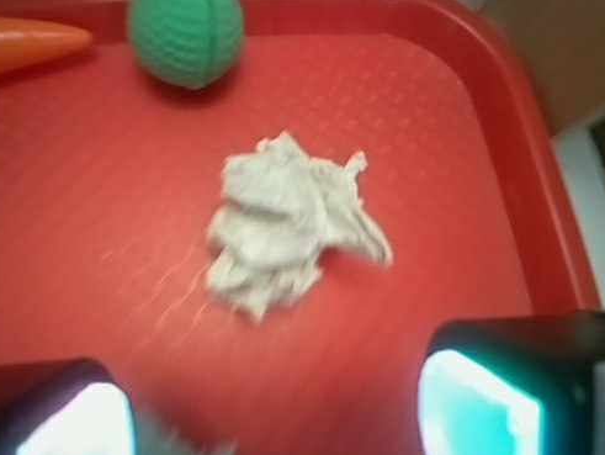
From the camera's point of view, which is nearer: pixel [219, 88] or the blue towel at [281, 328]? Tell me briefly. I can't answer that: there isn't a blue towel in the photo.
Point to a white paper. [286, 221]
